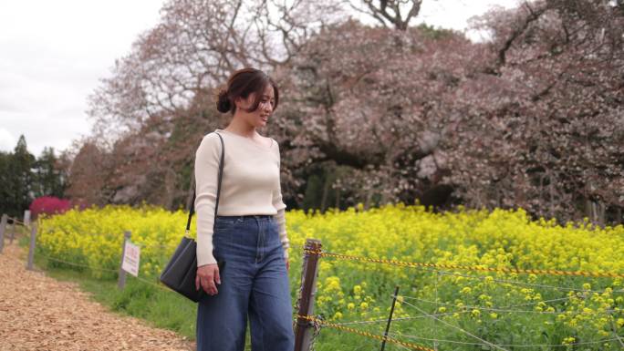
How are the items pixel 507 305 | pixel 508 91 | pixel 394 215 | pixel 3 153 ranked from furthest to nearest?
pixel 3 153, pixel 508 91, pixel 394 215, pixel 507 305

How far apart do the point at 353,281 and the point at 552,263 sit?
2.16 m

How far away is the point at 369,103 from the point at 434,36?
955 centimetres

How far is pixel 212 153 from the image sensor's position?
8.63 ft

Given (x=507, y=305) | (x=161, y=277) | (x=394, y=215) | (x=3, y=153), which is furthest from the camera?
(x=3, y=153)

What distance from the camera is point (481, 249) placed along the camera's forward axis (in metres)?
8.08

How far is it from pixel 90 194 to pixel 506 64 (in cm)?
1241

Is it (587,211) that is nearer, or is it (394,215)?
(394,215)

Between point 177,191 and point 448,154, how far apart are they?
26.9ft

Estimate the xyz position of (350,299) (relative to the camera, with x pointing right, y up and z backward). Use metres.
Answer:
(0.38, -1.22, -5.82)

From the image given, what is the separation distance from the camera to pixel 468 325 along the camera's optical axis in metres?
4.57

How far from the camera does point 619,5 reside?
11156 millimetres

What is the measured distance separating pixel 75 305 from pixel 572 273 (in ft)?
20.5

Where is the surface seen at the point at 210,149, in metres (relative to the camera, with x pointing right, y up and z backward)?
(-0.45, 0.11, -2.63)

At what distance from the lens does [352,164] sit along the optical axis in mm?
16516

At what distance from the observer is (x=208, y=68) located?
15883 millimetres

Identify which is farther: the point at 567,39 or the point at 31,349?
the point at 567,39

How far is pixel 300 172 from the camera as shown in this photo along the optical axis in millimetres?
21828

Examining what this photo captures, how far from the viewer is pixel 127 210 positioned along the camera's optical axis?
1469cm

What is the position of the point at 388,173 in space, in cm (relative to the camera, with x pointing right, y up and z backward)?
(199, 5, -1554)

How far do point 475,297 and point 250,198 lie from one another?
304 cm

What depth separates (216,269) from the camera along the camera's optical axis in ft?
8.38

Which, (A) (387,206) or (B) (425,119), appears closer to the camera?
(A) (387,206)
